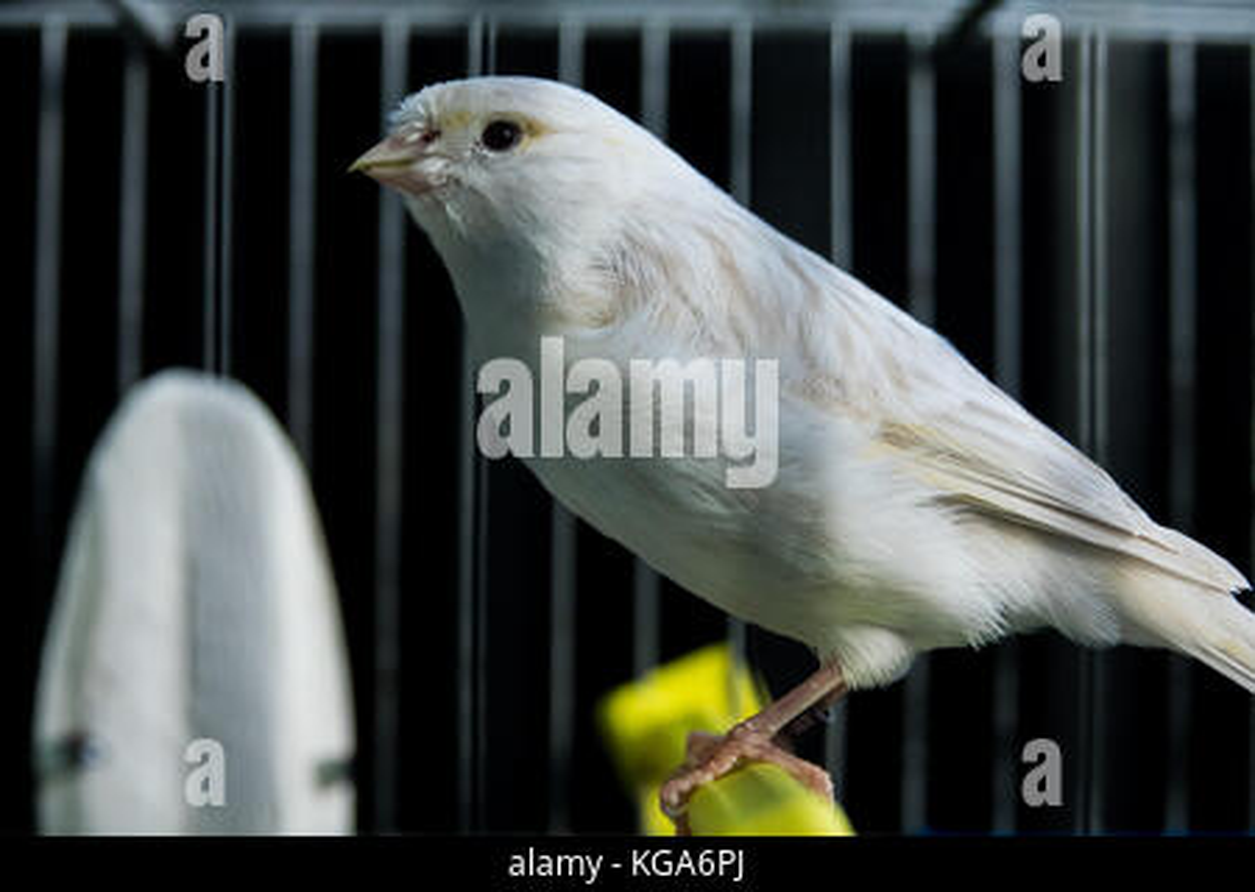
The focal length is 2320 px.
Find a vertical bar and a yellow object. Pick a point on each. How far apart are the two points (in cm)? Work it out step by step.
Vertical bar: at (475, 544), depth ≈ 29.8 cm
Yellow object: at (706, 709), depth ≈ 29.1 cm
Gap across the image ≈ 3.6 cm
Depth gap = 29.8 − 29.1 = 0.7 cm
Total distance = √(gap across the image² + depth gap²) = √(3.6² + 0.7²) = 3.7 cm
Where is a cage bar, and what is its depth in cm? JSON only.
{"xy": [391, 447], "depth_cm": 39.5}
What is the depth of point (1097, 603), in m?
0.254
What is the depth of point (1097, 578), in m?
0.254
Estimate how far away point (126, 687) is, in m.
0.338
